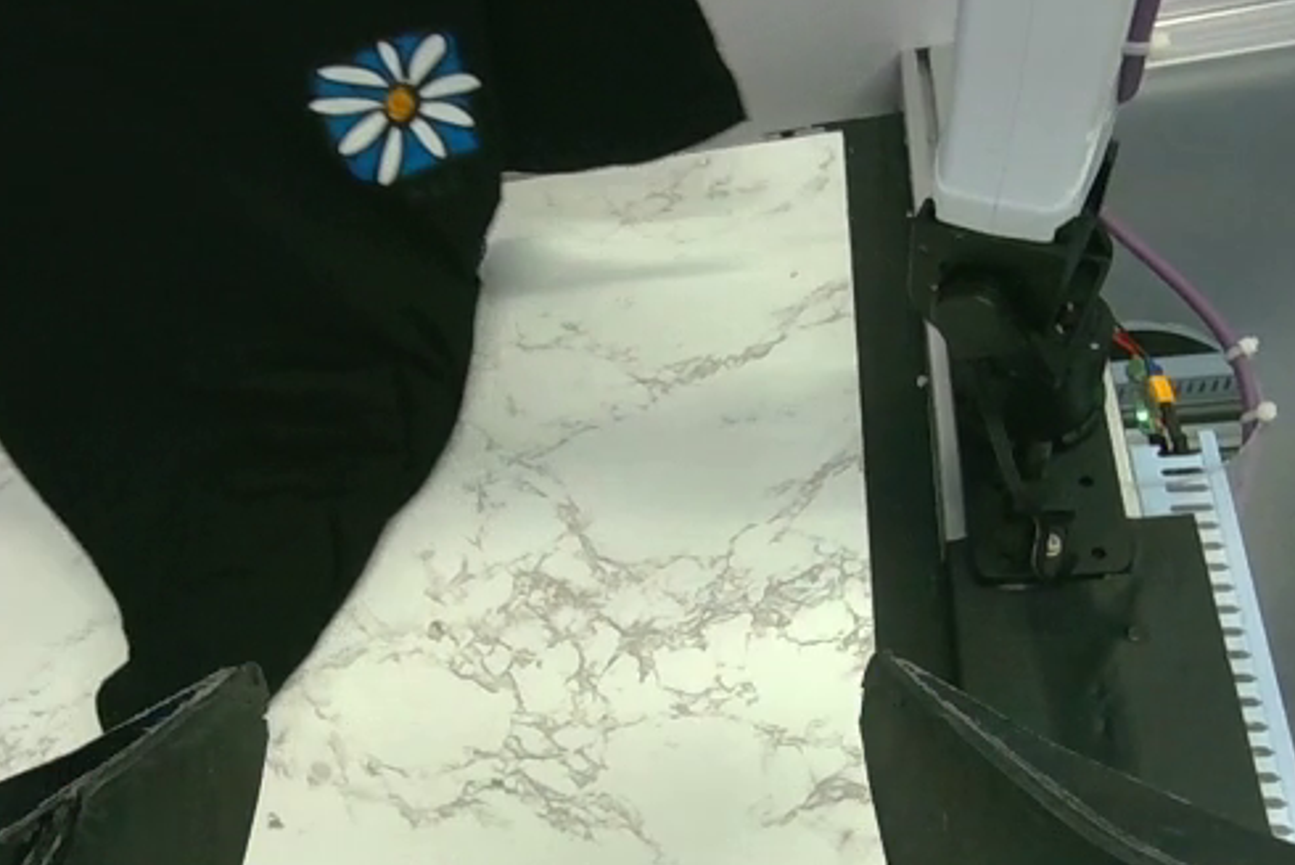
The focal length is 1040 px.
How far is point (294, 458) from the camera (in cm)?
58.7
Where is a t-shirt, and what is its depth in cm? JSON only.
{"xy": [173, 191], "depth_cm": 47.0}
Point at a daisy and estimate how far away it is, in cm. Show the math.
Pixel: (395, 107)
Edges: (334, 134), (476, 77)
Size in pixels = sqrt((476 - 334)^2 + (134 - 77)^2) = 153 px
Physical size ≈ 7.5 cm
Distance = focal length * physical size / size in pixels = 1040 * 7.5 / 153 = 51.0 cm
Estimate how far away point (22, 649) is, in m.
0.638
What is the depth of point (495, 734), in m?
0.524
